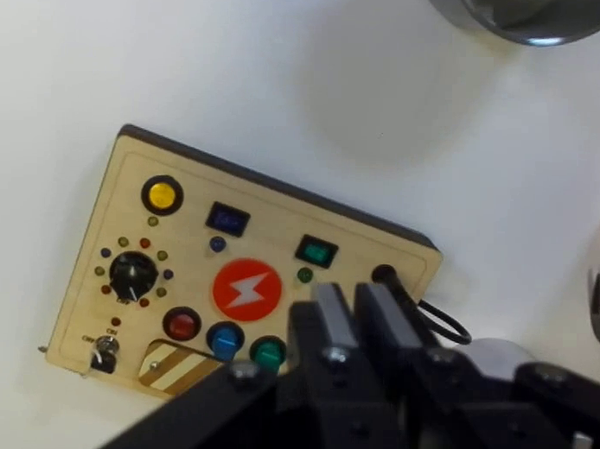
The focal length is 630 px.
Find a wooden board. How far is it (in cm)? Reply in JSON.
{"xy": [290, 212], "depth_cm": 34.6}
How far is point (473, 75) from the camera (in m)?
0.344
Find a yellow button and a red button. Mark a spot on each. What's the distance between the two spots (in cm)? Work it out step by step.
Yellow button: at (163, 195), depth ≈ 33.9 cm
Red button: at (248, 280), depth ≈ 36.0 cm
Gap in the image plane ≈ 6.5 cm
Depth gap = 36.0 - 33.9 = 2.1 cm
Straight-line distance = sqrt(gap in the image plane^2 + depth gap^2) = sqrt(6.5^2 + 2.1^2) = 6.8 cm
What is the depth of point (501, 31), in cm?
27.7
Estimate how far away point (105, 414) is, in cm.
42.9
